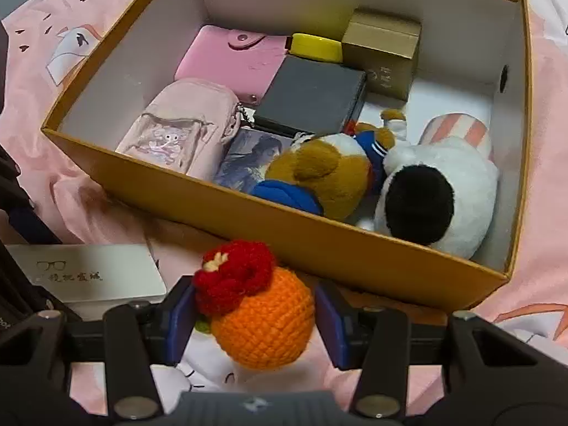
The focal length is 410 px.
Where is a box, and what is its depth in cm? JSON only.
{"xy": [379, 44], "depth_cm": 29.5}
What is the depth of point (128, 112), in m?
0.333
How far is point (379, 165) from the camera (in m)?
0.252
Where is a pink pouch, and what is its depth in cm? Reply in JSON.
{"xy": [183, 131], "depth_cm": 32.2}
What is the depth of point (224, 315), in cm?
12.7
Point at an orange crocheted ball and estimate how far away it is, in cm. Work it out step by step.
Pixel: (269, 330)
Edge pixels: (231, 357), (311, 293)
Apparent size = √((311 - 231)² + (357 - 293)²) = 102 px
Actual size ≈ 3.3 cm
Distance from the camera = focal length · actual size / apparent size = 410 · 3.3 / 102 = 13.3 cm
